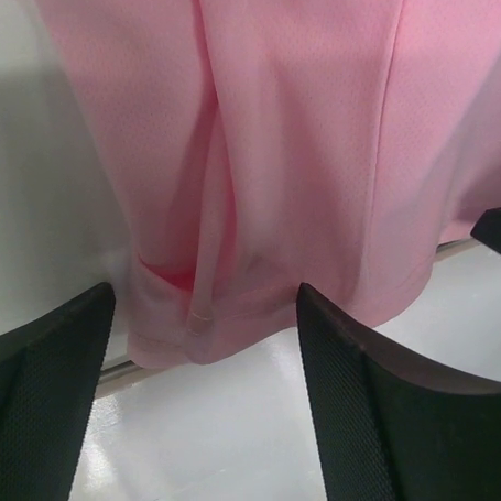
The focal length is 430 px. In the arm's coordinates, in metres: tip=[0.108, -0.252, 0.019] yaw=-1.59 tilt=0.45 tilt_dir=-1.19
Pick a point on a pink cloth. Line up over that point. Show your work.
Pink cloth: at (313, 127)
Going straight down, the gripper lands at: (201, 289)
Gap right in the picture ≈ 0.029 m
Gap up in the picture ≈ 0.059 m
Picture right, in the arm's axes = (cos(yaw), sin(yaw)) = (cos(-1.59), sin(-1.59)) = (-0.019, -1.000)
Picture up, in the arm's axes = (-sin(yaw), cos(yaw)) = (1.000, -0.019)
Move = gap right · picture right + gap up · picture up = 0.029 · (-0.019, -1.000) + 0.059 · (1.000, -0.019) = (0.058, -0.030) m
Goal = tip + move = (0.108, -0.252) + (0.058, -0.030) = (0.166, -0.282) m
Length of the move = √(0.058² + (-0.030)²) = 0.065 m
Lined up already (within 0.02 m)? 0.065 ≥ 0.02, so no
